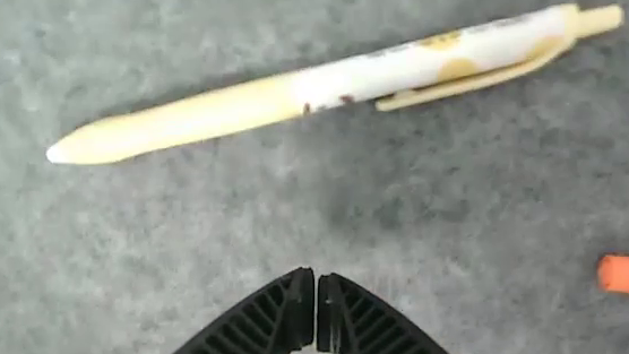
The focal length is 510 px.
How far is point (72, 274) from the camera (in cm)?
14.7
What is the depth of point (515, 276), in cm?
13.8
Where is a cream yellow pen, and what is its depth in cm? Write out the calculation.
Position in the image: (324, 84)
Edges: (54, 162), (623, 20)
Apparent size = √((623 − 54)² + (162 − 20)²) = 586 px
Physical size ≈ 15.2 cm
Depth = focal length × physical size / apparent size = 510 × 15.2 / 586 = 13.2 cm
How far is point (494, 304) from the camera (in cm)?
14.0
